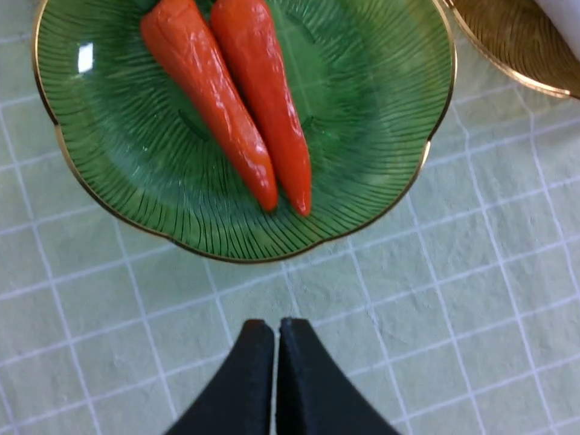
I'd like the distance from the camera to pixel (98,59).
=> Depth: 0.337 m.
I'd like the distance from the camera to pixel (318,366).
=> Depth: 0.093 m.
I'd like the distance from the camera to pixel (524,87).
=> Depth: 0.385 m.
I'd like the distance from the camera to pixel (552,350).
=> Depth: 0.382 m.
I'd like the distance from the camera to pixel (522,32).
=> Depth: 0.385 m.
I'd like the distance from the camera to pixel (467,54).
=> Depth: 0.380 m.
